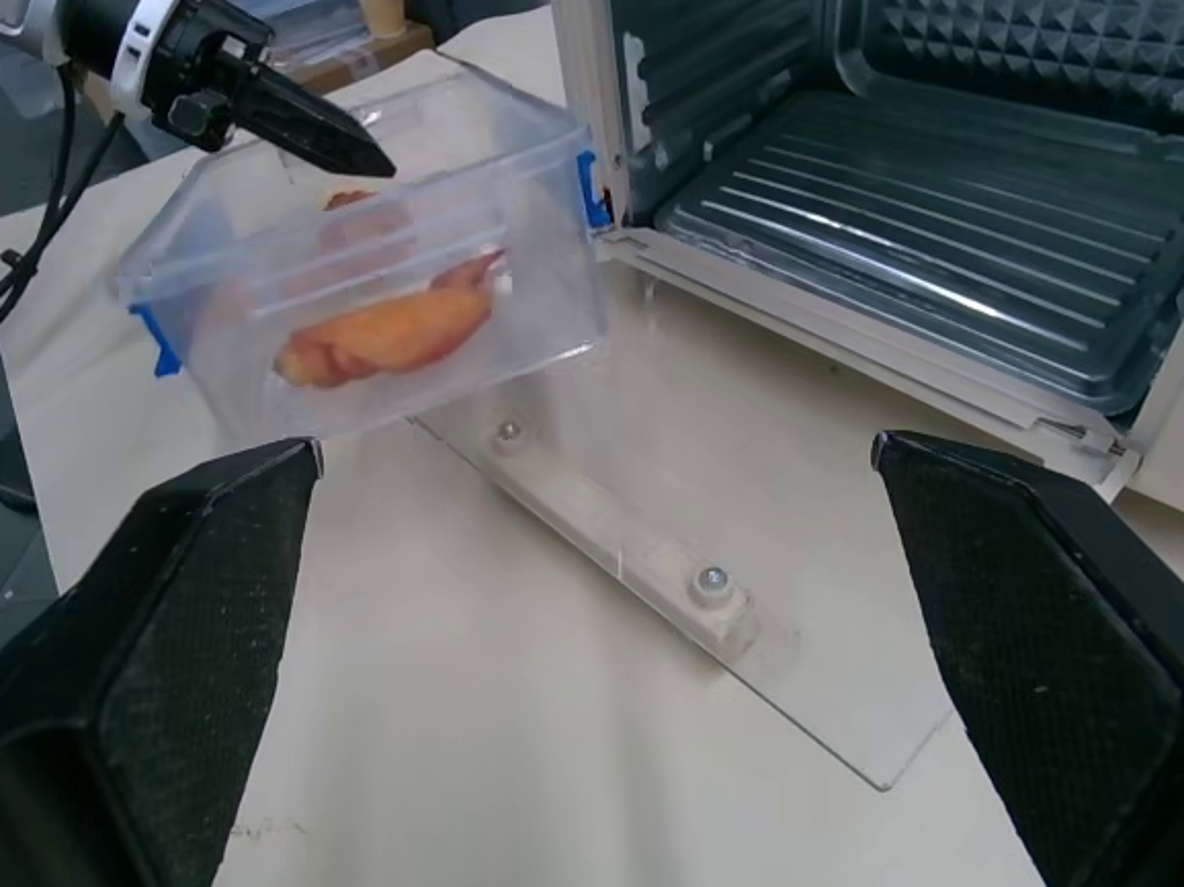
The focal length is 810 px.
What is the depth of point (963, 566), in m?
0.083
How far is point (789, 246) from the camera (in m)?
0.369
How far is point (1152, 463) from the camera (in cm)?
24.6
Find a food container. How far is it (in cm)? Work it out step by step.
Location: (443, 279)
Opposite edges: (158, 341), (583, 185)
Size in the image = √((583 - 158)² + (341 - 185)²) = 453 px
Actual size ≈ 15.5 cm
Distance = focal length · actual size / size in the image = 810 · 15.5 / 453 = 27.7 cm
